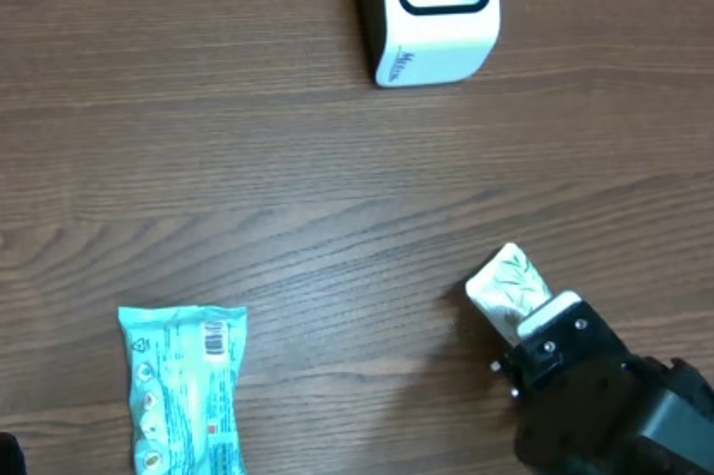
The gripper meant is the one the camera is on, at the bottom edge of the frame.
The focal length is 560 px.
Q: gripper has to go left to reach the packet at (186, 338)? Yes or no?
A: Yes.
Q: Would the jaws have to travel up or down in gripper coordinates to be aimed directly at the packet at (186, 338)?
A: down
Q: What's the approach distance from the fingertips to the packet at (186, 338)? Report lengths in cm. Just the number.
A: 24
